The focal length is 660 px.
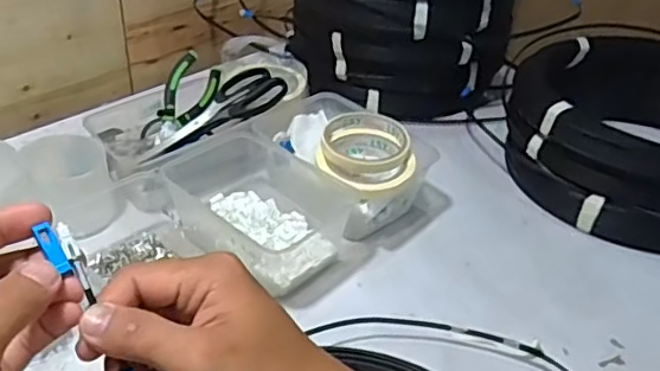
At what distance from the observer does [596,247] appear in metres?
0.672

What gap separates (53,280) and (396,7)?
57.0 centimetres

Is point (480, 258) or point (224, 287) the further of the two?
point (480, 258)

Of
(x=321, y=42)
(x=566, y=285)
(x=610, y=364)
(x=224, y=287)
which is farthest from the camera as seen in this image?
(x=321, y=42)

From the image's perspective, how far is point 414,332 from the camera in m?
0.556

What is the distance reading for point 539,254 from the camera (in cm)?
66.2

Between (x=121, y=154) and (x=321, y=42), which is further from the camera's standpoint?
(x=321, y=42)

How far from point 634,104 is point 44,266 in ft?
2.621

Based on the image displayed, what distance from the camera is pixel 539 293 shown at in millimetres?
622

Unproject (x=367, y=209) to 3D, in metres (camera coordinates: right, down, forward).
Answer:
(0.035, 0.024, 0.636)

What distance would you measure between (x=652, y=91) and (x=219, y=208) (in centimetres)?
56.1

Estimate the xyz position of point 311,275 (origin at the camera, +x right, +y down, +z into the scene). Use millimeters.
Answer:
(-18, 82, 599)

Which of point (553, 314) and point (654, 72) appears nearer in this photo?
point (553, 314)

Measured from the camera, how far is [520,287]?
2.057 feet

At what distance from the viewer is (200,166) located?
704mm

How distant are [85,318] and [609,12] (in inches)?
54.53

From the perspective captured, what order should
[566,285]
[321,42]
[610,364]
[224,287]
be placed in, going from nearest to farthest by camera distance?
[224,287], [610,364], [566,285], [321,42]

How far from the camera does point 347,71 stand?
833 millimetres

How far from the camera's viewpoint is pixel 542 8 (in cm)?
152.7

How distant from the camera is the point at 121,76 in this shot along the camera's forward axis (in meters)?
1.002

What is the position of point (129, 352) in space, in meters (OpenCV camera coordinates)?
(-0.087, 0.073, 0.277)

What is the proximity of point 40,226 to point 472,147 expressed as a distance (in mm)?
606

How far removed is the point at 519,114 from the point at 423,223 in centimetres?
15.5
